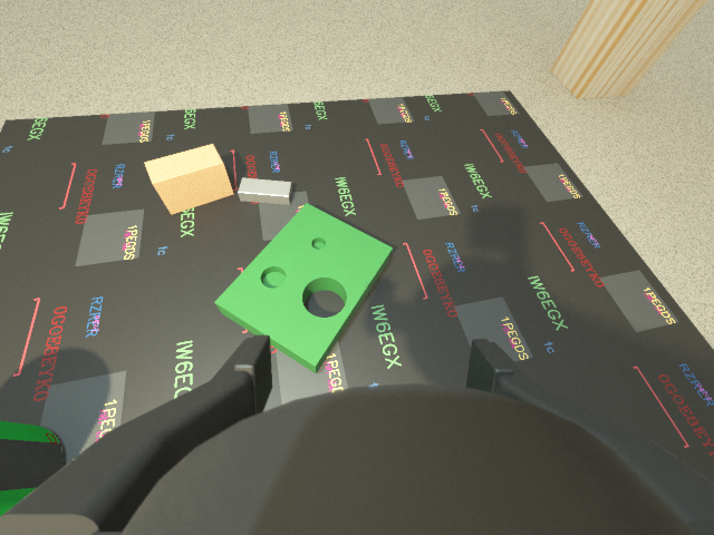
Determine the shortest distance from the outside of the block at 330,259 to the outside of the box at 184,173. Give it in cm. 9.2
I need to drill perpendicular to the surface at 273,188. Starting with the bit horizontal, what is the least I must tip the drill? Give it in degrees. 89
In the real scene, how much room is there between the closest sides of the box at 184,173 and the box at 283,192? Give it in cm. 1.0
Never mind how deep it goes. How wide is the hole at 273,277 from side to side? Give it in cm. 2.3
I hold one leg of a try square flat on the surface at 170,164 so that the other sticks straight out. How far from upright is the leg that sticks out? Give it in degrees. 0
